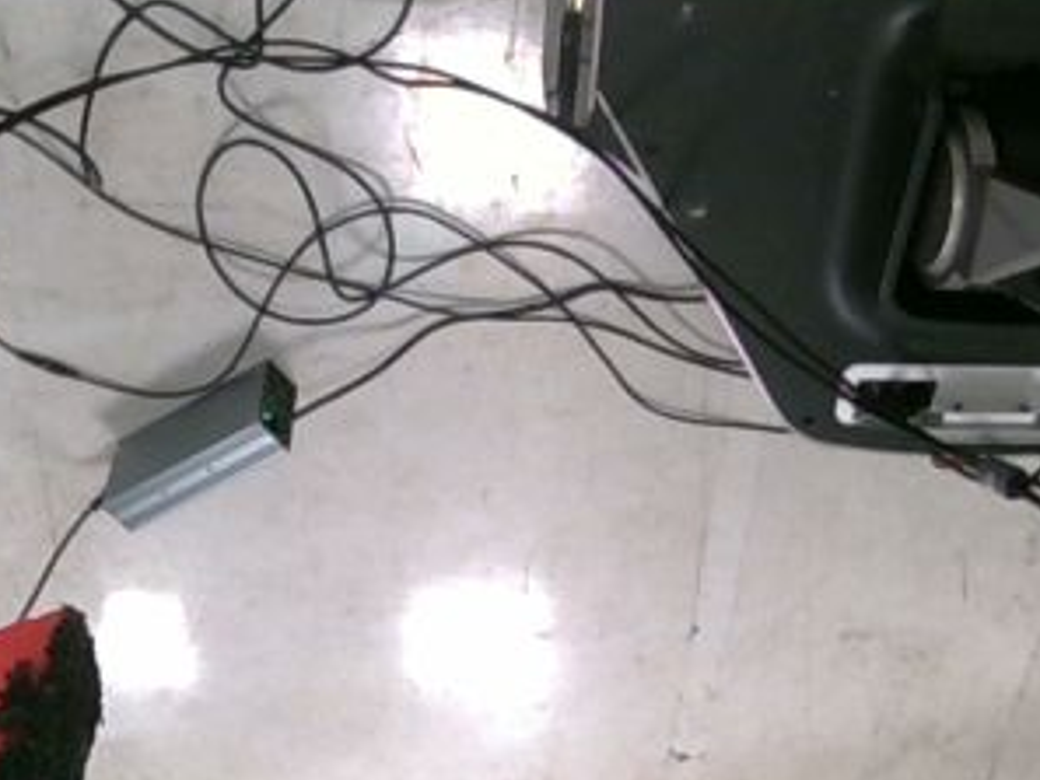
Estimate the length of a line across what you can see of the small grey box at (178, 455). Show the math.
Actual span ≈ 21.1 cm
Opposite edges: (107, 494), (292, 395)
Span in pixels = √((292 - 107)² + (494 - 395)²) = 210 px
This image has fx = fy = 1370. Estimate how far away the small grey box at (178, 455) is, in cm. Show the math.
Depth = focal length × actual span / span in pixels = 1370 × 21.1 / 210 = 137.7 cm
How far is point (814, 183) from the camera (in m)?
0.920
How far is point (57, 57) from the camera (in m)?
1.178
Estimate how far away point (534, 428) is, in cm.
146.6
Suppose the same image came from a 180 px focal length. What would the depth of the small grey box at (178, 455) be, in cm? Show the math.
Depth = focal length × actual span / span in pixels = 180 × 21.1 / 210 = 18.1 cm
